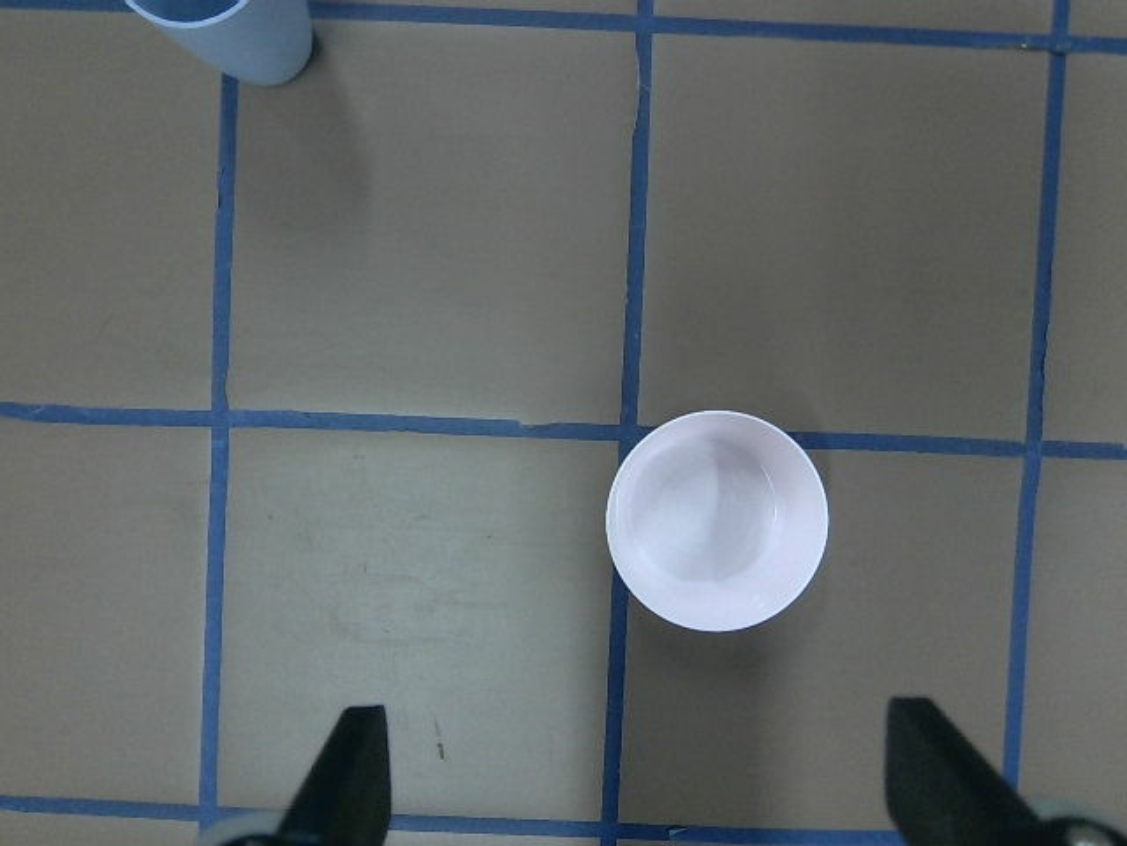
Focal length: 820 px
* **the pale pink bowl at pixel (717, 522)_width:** 11.8 cm.
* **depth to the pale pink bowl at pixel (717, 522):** 47.4 cm.
